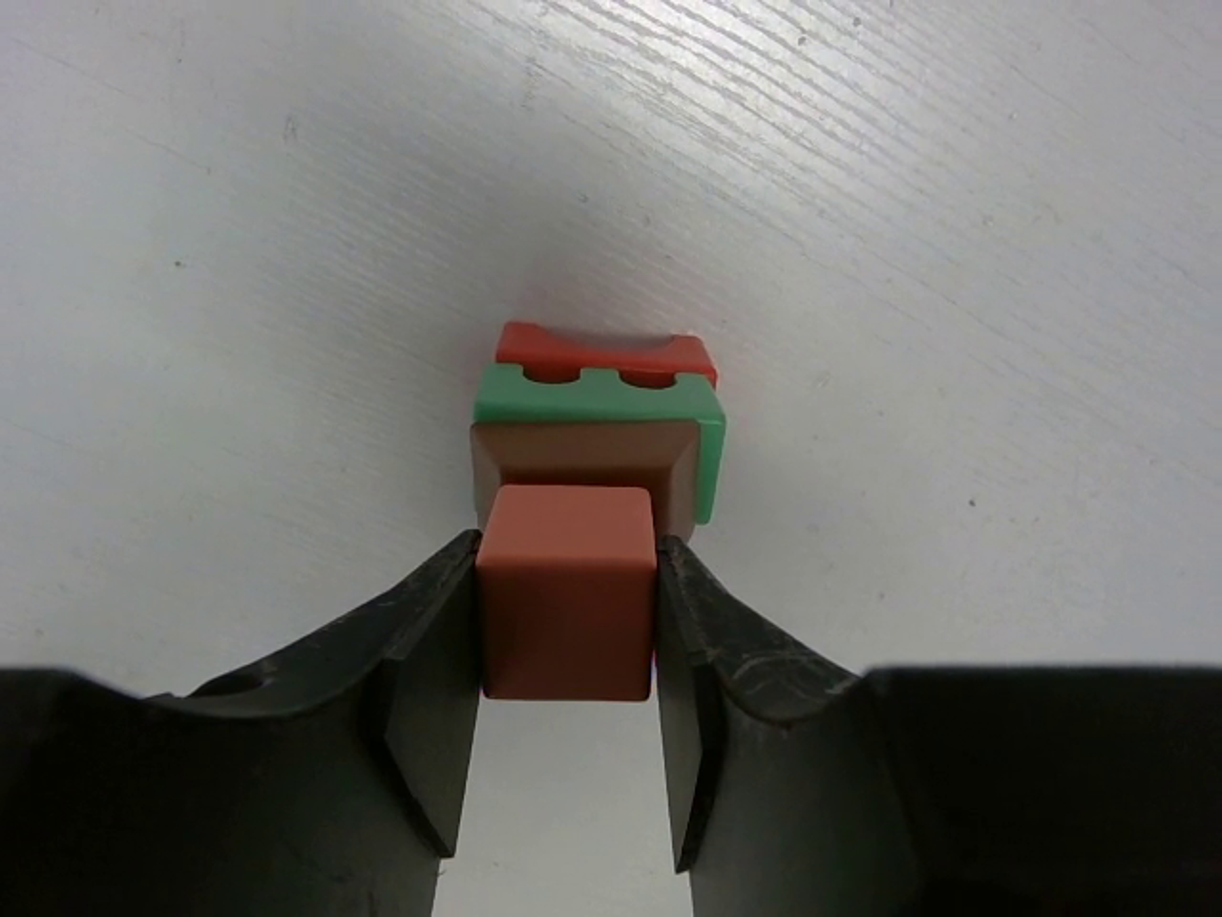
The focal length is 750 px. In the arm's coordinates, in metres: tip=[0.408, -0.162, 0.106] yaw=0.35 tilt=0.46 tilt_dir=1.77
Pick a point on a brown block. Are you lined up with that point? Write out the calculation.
Brown block: at (652, 457)
Going straight down, the gripper lands at: (569, 550)
Gap right in the image: about 0.018 m
Gap up in the image: about 0.014 m
Image right, in the arm's axes = (cos(yaw), sin(yaw)) = (cos(0.35), sin(0.35)) = (0.939, 0.343)
Image up, in the arm's axes = (-sin(yaw), cos(yaw)) = (-0.343, 0.939)
Move = gap right * image right + gap up * image up = 0.018 * (0.939, 0.343) + 0.014 * (-0.343, 0.939) = (0.012, 0.019) m
Target = tip + move = (0.408, -0.162) + (0.012, 0.019) = (0.420, -0.143) m
Length of the move = sqrt(0.012^2 + 0.019^2) = 0.022 m
Lined up (within 0.02 m)? 0.022 >= 0.02, so no
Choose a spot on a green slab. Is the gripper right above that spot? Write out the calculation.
Green slab: at (600, 396)
Going straight down, the gripper lands at: (569, 550)
Gap right in the image: about 0.009 m
Gap up in the image: about 0.019 m
Image right, in the arm's axes = (cos(yaw), sin(yaw)) = (cos(0.35), sin(0.35)) = (0.939, 0.343)
Image up, in the arm's axes = (-sin(yaw), cos(yaw)) = (-0.343, 0.939)
Move = gap right * image right + gap up * image up = 0.009 * (0.939, 0.343) + 0.019 * (-0.343, 0.939) = (0.002, 0.021) m
Target = tip + move = (0.408, -0.162) + (0.002, 0.021) = (0.410, -0.141) m
Length of the move = sqrt(0.002^2 + 0.021^2) = 0.021 m
Lined up (within 0.02 m)? 0.021 >= 0.02, so no
